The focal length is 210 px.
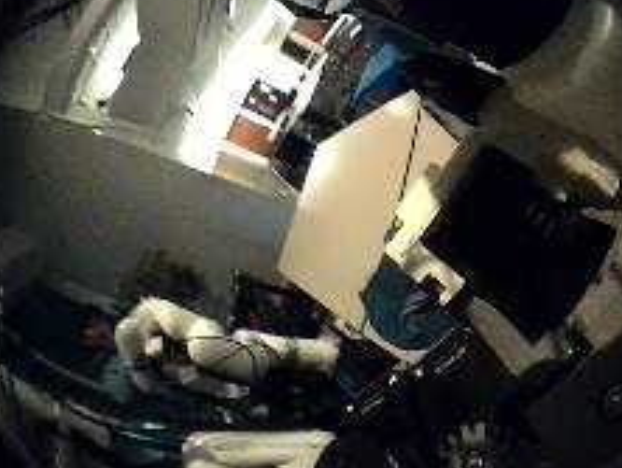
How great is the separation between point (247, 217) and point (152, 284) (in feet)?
4.560

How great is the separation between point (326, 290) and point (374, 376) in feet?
1.062

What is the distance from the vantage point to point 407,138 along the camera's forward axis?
1.923ft

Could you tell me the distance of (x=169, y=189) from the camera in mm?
1919

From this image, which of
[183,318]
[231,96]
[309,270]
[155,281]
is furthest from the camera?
[231,96]

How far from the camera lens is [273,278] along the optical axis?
2.588 m

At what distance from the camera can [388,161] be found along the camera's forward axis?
642 mm

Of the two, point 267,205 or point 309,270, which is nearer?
point 309,270

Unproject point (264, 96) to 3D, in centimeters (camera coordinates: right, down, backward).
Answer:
(-139.5, -390.6, -544.5)

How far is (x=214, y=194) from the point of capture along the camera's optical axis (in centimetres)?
208.3

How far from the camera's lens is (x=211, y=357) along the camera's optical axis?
0.401 m

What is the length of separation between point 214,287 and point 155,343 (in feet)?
7.493

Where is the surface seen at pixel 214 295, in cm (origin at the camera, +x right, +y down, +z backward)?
(-117.2, 72.6, -240.6)

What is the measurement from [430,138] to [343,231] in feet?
1.358

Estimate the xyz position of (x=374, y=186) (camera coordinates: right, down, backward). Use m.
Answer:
(0.202, -0.157, -0.665)

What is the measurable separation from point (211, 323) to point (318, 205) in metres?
0.708

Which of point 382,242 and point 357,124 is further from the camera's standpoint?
point 357,124

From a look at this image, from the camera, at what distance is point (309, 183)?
49.50 inches

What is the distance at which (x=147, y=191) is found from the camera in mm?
1848

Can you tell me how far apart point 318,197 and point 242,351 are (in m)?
0.803

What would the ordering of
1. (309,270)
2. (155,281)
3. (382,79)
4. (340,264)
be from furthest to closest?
1. (155,281)
2. (382,79)
3. (309,270)
4. (340,264)

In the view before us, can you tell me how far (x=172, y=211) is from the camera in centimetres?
199.3

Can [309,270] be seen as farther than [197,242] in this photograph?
No
